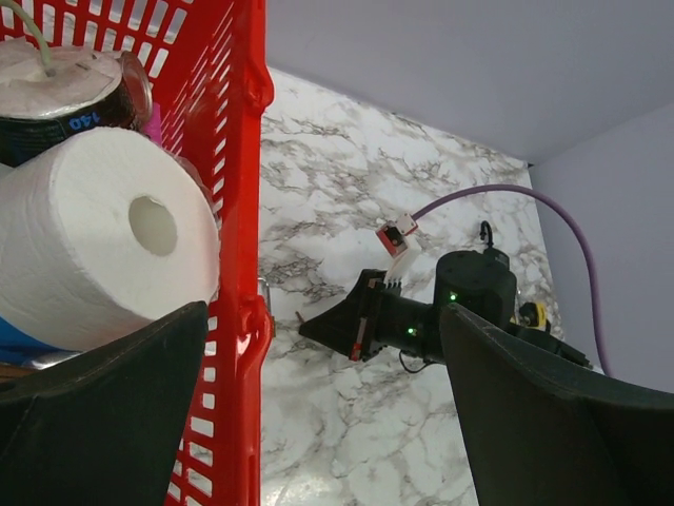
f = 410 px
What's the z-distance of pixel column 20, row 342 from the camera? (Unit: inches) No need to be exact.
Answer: Roughly 8 in from the viewpoint.
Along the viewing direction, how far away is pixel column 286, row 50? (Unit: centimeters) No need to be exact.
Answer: Around 58 cm.
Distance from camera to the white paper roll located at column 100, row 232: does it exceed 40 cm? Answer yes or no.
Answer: no
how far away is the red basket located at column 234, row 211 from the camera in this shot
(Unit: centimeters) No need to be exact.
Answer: 26 cm, roughly.
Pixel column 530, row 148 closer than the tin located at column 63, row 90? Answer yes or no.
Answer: no
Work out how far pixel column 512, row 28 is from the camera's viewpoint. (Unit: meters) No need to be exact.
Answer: 0.57 m, roughly.
